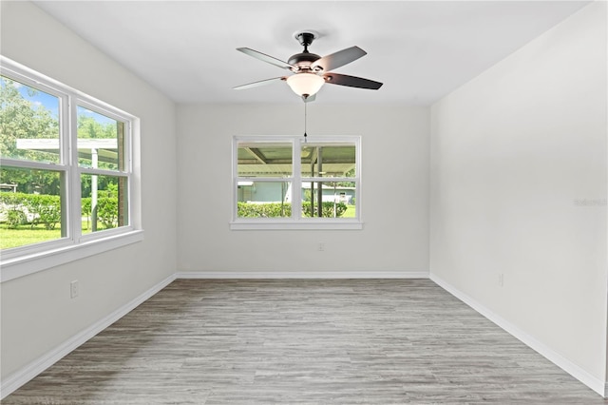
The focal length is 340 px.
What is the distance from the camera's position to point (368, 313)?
3.44 metres

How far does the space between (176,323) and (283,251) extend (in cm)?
193

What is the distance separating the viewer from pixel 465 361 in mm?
2469

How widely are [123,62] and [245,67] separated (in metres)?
1.12

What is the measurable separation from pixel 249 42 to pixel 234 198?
8.12 ft

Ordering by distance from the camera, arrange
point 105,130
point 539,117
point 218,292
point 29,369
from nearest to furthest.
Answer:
point 29,369 < point 539,117 < point 105,130 < point 218,292

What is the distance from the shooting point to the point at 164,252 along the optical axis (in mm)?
4391

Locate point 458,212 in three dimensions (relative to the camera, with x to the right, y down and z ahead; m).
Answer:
(1.80, 0.12, 4.00)

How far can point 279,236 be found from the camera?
4.82 metres

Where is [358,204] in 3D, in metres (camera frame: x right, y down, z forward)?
(0.78, 0.03, 4.93)

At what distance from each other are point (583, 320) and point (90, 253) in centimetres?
364

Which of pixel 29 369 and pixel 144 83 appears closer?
pixel 29 369

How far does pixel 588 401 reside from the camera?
202cm

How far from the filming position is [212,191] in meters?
4.78

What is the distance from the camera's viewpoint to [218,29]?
255cm

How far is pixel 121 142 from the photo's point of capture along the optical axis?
11.7 ft

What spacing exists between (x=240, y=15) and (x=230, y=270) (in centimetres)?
336

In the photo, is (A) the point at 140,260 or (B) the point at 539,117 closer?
(B) the point at 539,117

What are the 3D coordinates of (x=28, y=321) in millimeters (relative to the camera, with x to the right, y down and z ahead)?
(-1755, 761, 2189)

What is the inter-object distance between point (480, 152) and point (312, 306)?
7.75ft

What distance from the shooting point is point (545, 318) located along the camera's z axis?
8.46ft

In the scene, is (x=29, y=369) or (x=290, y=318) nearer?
(x=29, y=369)

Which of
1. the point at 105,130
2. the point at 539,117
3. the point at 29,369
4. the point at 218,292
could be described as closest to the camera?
the point at 29,369
